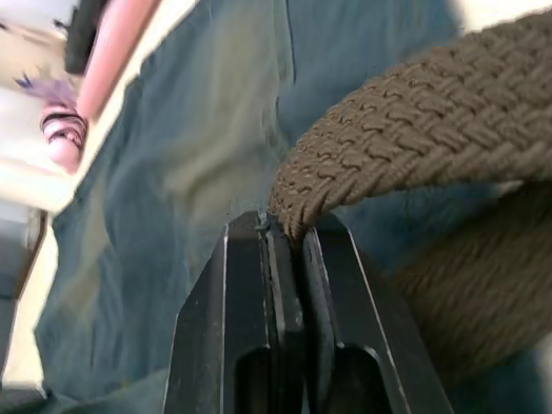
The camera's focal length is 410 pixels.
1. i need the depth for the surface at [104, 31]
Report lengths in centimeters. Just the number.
55.7
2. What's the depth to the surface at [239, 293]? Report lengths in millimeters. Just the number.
62
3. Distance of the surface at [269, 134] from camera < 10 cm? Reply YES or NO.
NO
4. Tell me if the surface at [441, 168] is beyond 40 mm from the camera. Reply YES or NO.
YES
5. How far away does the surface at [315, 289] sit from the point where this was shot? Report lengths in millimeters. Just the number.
65
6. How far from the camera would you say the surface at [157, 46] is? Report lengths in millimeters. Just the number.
426
